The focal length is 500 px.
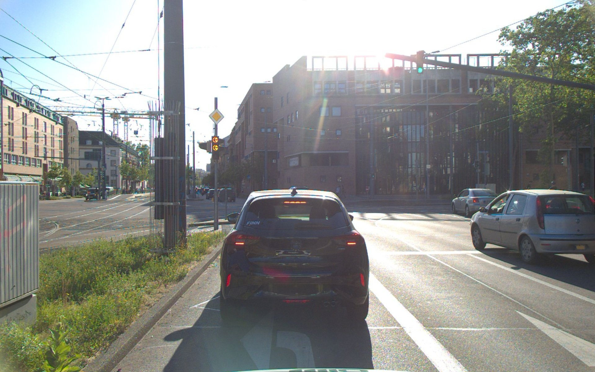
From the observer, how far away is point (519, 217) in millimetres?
10617

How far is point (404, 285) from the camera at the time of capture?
25.6ft

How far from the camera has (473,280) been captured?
26.8 feet

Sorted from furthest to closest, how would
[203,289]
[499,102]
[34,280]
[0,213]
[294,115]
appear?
[294,115]
[499,102]
[203,289]
[34,280]
[0,213]

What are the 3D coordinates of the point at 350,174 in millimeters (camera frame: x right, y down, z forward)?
(7107, -1262, 74693)

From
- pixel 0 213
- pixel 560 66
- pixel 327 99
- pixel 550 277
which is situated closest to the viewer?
pixel 0 213

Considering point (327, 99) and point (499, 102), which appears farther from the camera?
point (327, 99)

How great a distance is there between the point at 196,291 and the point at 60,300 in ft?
5.93

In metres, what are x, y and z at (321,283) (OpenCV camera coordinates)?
(0.20, 1.02, 5.35)

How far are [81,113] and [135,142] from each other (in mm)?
10454

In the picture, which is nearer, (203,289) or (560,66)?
(203,289)

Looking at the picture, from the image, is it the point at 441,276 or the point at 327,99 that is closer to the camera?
the point at 441,276

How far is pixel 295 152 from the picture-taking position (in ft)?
260

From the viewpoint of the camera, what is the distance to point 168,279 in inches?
299

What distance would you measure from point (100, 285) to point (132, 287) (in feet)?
1.45

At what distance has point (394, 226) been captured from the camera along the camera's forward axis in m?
19.9

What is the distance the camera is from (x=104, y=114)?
91.7 feet

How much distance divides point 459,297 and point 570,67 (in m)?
41.8

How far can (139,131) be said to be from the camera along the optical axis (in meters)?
38.2

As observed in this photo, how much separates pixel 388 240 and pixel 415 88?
68.7 meters

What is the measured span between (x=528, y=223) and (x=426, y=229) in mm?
7844

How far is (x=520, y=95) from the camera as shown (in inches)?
1732

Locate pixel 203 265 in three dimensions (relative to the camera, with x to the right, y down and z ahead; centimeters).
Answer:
(-175, 140, 886)
